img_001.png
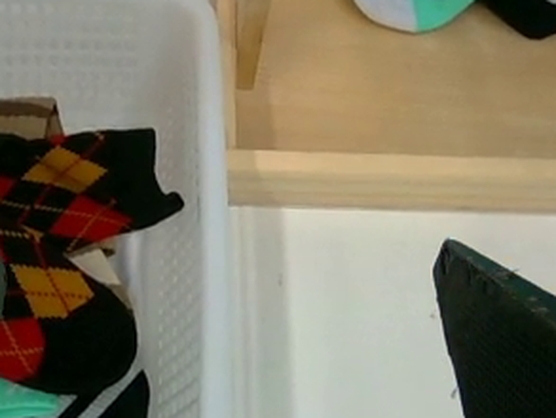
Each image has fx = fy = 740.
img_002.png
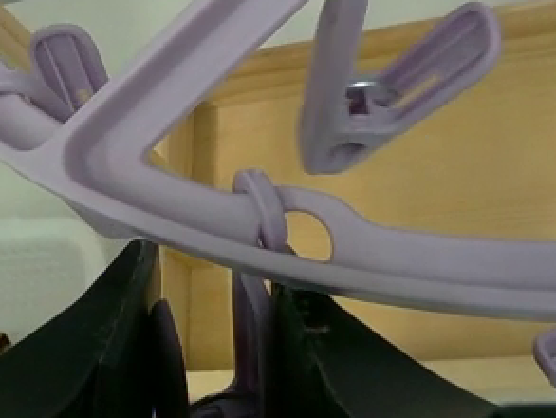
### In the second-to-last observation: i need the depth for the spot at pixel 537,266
52.0 centimetres

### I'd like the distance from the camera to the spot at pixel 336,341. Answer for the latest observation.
9.6 centimetres

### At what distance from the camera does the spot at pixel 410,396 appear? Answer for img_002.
7.8 centimetres

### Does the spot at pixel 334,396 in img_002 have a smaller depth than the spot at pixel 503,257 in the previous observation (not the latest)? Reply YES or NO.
YES

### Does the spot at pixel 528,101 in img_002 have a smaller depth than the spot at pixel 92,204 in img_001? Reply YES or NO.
NO

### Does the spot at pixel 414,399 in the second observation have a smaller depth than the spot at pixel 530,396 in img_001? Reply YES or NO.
YES

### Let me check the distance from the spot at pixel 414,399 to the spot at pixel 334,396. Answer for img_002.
0.8 centimetres

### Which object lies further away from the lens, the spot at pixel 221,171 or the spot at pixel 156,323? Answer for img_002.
the spot at pixel 221,171

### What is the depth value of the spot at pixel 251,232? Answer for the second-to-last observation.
50.2 centimetres

